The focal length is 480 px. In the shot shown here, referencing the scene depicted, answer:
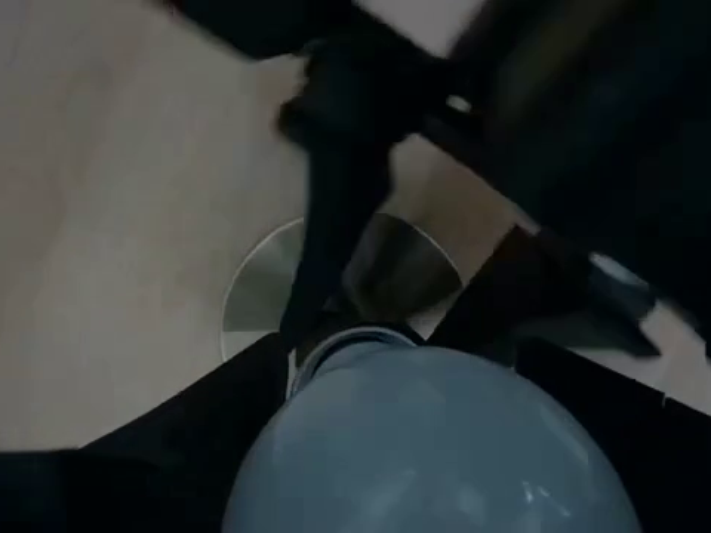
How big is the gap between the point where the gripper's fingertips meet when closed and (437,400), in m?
0.044

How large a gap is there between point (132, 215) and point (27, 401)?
0.090 metres

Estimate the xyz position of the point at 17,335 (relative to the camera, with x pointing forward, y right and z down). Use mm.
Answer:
(196, -139, 28)

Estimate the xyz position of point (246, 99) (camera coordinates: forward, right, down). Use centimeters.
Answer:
(19.1, -4.3, -6.6)

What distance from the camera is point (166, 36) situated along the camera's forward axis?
0.189 metres

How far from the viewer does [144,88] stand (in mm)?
190

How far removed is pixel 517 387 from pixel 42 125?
0.673 ft

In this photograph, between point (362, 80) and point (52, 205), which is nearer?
point (362, 80)

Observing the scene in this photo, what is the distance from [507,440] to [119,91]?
0.636ft

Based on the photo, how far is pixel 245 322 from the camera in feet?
0.649

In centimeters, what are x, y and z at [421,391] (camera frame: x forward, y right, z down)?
(6.6, 0.9, 1.7)

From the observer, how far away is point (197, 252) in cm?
19.5

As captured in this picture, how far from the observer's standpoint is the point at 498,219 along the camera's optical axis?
0.642 ft

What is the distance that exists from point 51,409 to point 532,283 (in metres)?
0.196

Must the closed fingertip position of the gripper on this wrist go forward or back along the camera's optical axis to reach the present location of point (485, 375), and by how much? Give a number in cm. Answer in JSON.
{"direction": "back", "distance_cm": 4.1}

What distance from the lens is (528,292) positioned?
133 mm

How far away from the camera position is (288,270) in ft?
0.642

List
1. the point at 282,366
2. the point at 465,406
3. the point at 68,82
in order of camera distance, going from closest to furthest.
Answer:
the point at 465,406 → the point at 282,366 → the point at 68,82

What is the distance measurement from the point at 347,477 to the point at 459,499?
0.014 m

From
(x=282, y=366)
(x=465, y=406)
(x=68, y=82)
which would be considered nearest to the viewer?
(x=465, y=406)

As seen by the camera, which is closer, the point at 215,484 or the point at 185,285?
the point at 215,484

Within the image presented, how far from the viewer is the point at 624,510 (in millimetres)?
60

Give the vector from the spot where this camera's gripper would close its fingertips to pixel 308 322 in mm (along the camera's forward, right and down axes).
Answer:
(27, -24, -3)

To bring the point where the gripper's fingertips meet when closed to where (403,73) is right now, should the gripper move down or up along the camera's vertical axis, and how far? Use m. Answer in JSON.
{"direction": "up", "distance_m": 0.058}

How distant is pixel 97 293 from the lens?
0.642ft

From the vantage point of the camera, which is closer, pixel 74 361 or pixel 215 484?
pixel 215 484

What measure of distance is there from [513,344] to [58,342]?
178 mm
